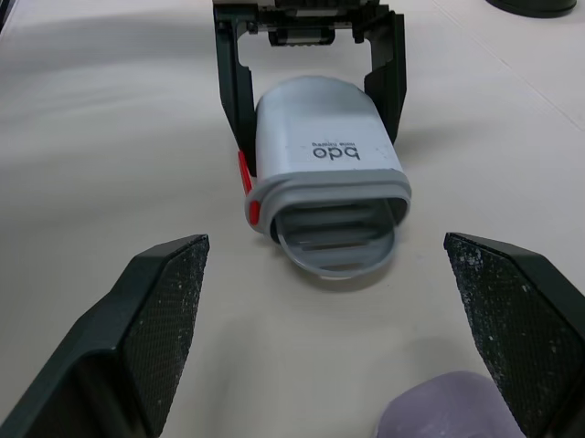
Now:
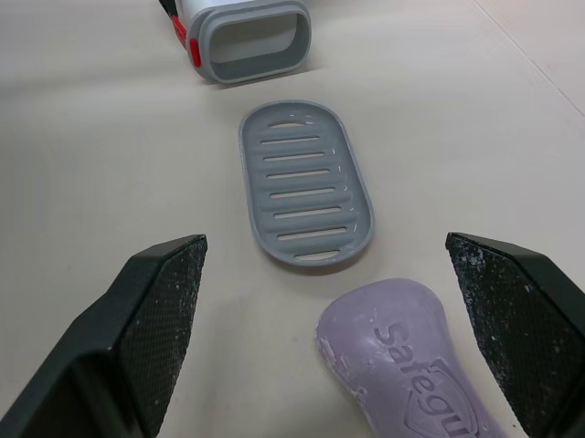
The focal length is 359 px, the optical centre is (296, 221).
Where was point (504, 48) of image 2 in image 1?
[531, 99]
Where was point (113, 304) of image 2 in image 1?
on the gripper
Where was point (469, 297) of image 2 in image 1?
on the gripper
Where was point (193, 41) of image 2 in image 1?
moved
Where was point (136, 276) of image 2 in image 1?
on the gripper
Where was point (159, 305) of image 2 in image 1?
on the gripper
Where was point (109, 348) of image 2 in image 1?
on the gripper
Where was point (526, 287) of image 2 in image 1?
on the gripper
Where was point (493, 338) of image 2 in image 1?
on the gripper
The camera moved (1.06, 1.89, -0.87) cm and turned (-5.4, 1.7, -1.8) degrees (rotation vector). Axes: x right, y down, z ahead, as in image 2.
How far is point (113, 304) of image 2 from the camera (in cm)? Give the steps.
Same point in image 1: it moves with the camera, so can't triangulate
Estimated depth ≈ 6.2 cm
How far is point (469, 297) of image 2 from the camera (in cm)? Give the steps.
Same point in image 1: it moves with the camera, so can't triangulate
Estimated depth ≈ 9.2 cm
